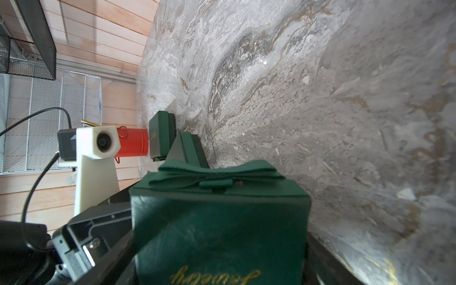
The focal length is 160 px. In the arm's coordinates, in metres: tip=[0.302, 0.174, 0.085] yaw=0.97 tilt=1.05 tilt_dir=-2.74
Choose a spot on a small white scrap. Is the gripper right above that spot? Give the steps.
Small white scrap: pixel (406, 194)
Where the gripper would land: (219, 231)
Gap right in the image ~ 0.064 m
Gap up in the image ~ 0.025 m
Image right, in the arm's axes = (cos(yaw), sin(yaw)) = (cos(0.97), sin(0.97)) = (0.565, 0.825)
Image up, in the arm's axes = (-sin(yaw), cos(yaw)) = (-0.825, 0.565)
Move = gap right * image right + gap up * image up = 0.064 * (0.565, 0.825) + 0.025 * (-0.825, 0.565) = (0.016, 0.067) m
New position = tip + move = (0.302, 0.174) + (0.016, 0.067) = (0.318, 0.241) m
Length of the move = sqrt(0.016**2 + 0.067**2) = 0.069 m
Lined up (within 0.02 m)? 0.069 >= 0.02, so no
